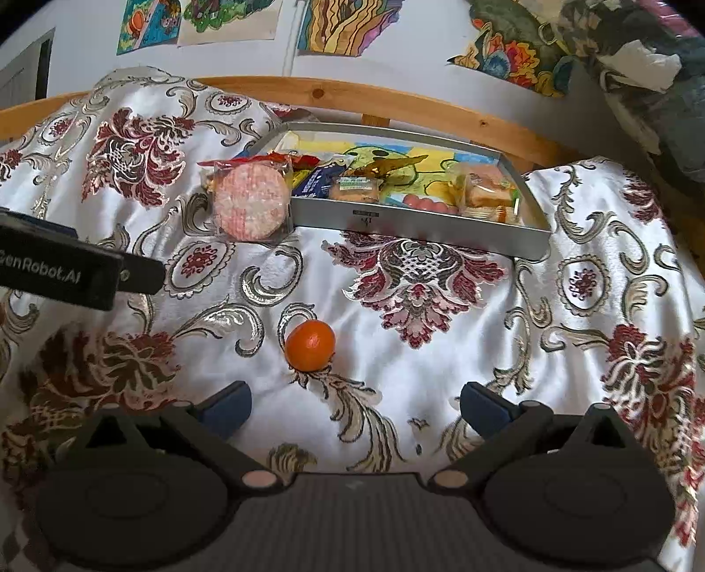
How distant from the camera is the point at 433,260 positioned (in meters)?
0.285

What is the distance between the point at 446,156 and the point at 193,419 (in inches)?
19.36

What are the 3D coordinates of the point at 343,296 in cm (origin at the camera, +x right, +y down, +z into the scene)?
(-1.1, -0.7, 26.8)

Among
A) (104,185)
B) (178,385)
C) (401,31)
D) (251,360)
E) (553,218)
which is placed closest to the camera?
(178,385)

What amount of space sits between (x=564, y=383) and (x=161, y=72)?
668mm

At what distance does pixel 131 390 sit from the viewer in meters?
0.166

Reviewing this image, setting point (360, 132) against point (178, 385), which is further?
point (360, 132)

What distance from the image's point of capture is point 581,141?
469mm

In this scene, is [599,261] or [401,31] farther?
[401,31]

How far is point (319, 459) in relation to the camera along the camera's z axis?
0.512 ft

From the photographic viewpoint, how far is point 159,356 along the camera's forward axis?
20.0 centimetres

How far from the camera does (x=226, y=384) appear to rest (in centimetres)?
19.8

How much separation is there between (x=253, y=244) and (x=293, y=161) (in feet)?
0.475

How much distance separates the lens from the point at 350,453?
0.531 feet

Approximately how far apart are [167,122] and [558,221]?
0.511 metres

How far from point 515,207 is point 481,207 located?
34 mm

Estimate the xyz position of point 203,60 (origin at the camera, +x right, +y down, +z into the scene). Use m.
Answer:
(-0.338, -0.541, 0.507)

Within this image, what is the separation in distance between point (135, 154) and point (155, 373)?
0.908 feet

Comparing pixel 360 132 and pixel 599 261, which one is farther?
pixel 360 132

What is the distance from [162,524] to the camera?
3.7cm

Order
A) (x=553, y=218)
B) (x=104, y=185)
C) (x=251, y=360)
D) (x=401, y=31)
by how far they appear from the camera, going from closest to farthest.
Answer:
(x=251, y=360), (x=104, y=185), (x=553, y=218), (x=401, y=31)

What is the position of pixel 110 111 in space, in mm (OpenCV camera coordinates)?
(-323, -254, 278)

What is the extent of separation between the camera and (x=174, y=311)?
0.232 meters
